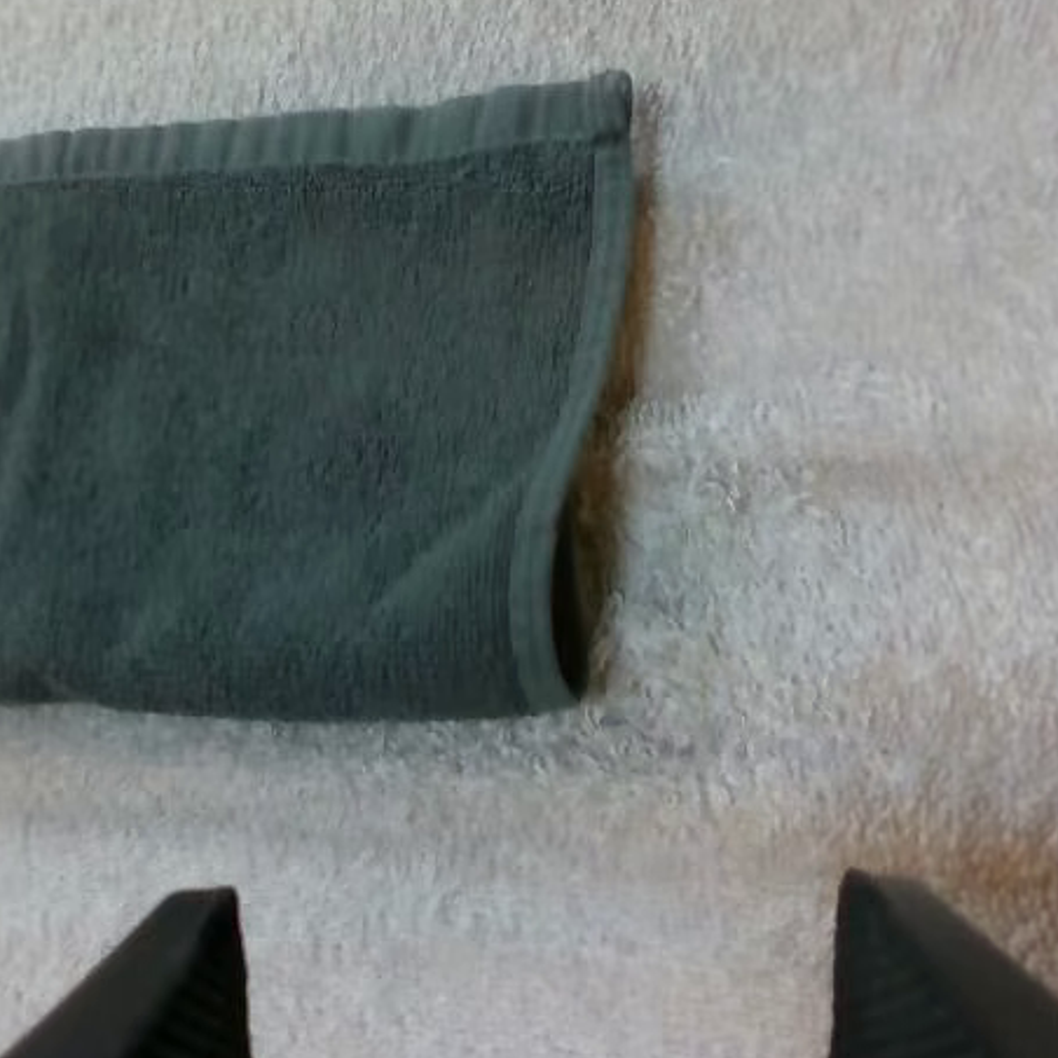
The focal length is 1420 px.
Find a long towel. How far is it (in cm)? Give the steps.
Location: (157, 415)
Opposite edges: (162, 127), (162, 710)
Apparent size = 710 - 127 = 583 px
Real size: about 13.9 cm
Depth = focal length * real size / apparent size = 1420 * 13.9 / 583 = 33.9 cm
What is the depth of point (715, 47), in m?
0.303
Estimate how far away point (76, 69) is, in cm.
37.9
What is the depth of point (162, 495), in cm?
31.8
